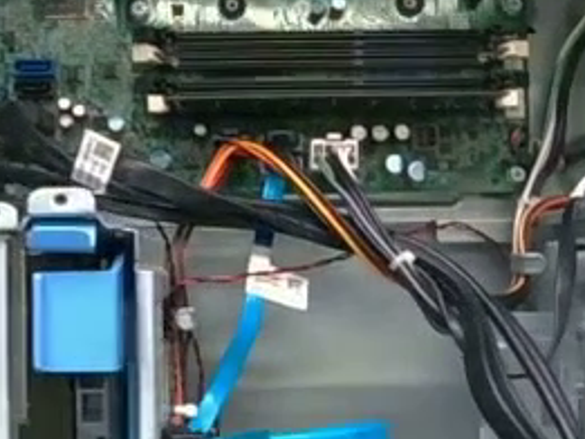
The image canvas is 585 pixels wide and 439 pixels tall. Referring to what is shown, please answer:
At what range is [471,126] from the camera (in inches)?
14.89

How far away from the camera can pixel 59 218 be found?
23.0 cm

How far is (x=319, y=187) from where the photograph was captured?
34.9 cm

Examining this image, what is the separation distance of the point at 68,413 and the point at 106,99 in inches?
6.81

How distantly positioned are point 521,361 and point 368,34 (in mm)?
152

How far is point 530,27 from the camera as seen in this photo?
391 millimetres

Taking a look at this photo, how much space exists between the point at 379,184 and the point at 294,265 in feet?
0.205

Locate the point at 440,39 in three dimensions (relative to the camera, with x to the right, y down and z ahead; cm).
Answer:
(6.1, -7.4, 37.4)

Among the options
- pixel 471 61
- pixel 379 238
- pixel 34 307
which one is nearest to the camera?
pixel 34 307

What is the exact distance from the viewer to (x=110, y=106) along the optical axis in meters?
0.370

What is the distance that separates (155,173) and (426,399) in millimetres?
166

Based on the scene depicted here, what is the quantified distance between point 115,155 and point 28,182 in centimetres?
3.9

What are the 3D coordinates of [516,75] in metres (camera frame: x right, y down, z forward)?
(0.089, -0.058, 0.363)

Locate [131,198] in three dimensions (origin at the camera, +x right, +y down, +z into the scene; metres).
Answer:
(-0.056, -0.007, 0.307)

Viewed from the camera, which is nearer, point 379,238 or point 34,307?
point 34,307

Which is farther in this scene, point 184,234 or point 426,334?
point 426,334

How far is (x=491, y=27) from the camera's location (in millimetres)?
368

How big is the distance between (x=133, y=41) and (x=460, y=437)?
0.218 m

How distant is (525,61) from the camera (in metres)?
0.375

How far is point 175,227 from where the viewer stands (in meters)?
0.329

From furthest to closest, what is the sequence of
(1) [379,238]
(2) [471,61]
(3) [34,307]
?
1. (2) [471,61]
2. (1) [379,238]
3. (3) [34,307]

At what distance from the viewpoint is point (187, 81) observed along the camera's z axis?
0.363 metres
